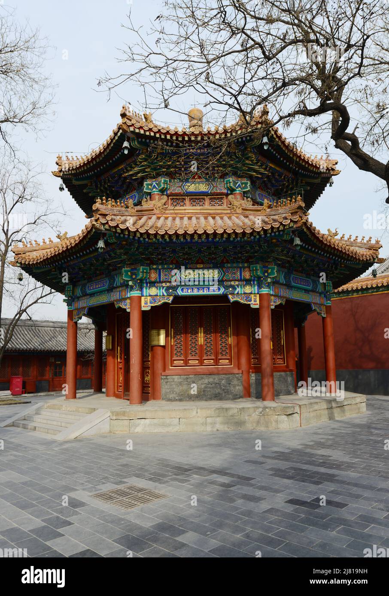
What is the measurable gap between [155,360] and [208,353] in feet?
4.78

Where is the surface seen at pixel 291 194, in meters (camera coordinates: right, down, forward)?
(3.21, -3.42, 13.21)

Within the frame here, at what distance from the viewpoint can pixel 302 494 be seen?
16.1 ft

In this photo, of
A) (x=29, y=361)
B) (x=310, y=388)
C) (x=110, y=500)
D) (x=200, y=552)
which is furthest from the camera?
(x=29, y=361)

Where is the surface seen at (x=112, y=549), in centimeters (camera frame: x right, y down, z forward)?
(-72, 221, 351)

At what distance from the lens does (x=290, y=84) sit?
5973mm

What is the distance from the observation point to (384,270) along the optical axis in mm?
20094

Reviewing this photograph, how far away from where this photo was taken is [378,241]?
12398 mm

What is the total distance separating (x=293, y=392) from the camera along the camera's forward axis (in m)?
12.3

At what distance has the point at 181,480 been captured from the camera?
557 centimetres

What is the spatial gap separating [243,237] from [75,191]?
23.3ft

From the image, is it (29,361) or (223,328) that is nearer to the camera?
(223,328)

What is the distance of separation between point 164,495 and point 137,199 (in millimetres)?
8963

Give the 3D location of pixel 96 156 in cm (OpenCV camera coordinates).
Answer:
(-278, -404, 1140)

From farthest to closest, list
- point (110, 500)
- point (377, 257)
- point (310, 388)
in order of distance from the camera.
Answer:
point (310, 388) > point (377, 257) > point (110, 500)

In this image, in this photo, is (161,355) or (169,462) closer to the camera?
(169,462)

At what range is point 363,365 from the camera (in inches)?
730

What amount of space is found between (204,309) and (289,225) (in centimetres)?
346

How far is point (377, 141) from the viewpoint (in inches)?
275

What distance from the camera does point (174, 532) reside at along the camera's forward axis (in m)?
3.85

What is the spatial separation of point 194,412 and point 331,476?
403 cm

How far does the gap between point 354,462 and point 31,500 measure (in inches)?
190
